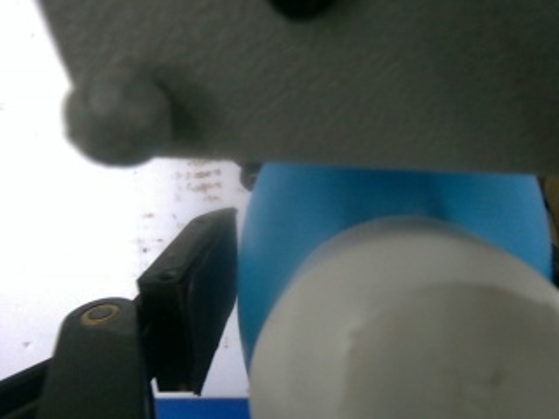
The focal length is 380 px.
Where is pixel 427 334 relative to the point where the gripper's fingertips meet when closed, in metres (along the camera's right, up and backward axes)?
(0.002, -0.011, 0.056)

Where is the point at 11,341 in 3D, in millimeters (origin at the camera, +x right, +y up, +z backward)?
(-252, -125, -381)

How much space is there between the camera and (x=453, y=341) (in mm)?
55

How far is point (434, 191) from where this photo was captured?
0.260 ft

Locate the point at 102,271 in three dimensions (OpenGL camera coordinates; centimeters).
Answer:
(-16.1, -5.7, -36.2)

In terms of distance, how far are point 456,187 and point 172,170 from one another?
0.295 meters

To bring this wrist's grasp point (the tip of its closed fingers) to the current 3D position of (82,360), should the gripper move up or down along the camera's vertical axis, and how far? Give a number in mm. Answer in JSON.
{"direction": "down", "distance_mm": 20}

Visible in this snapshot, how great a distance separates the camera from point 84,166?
35.2 centimetres

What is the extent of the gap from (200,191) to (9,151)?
17.4 centimetres

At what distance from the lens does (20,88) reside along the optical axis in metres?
0.350

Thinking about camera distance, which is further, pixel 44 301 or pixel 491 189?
pixel 44 301

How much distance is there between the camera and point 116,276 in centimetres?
36.1

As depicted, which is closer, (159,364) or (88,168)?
(159,364)

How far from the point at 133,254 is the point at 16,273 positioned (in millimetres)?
113

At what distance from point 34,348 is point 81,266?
9.6 centimetres

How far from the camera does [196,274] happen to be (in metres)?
0.094

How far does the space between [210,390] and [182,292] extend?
0.318 meters

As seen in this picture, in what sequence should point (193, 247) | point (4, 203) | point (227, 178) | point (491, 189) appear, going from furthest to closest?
point (4, 203) → point (227, 178) → point (193, 247) → point (491, 189)

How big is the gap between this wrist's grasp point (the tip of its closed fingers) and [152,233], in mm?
274

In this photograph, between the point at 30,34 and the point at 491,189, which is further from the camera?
the point at 30,34

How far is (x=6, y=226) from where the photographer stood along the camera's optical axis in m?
0.367

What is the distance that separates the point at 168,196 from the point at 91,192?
0.070 metres

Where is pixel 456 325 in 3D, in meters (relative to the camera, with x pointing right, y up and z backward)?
(0.027, -0.018, -0.055)

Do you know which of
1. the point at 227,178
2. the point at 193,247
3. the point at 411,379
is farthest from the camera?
the point at 227,178

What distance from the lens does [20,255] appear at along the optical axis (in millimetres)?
369

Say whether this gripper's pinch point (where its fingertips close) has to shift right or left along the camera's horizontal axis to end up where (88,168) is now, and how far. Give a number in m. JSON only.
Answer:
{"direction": "left", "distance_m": 0.188}

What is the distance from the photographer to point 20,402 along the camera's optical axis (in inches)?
2.99
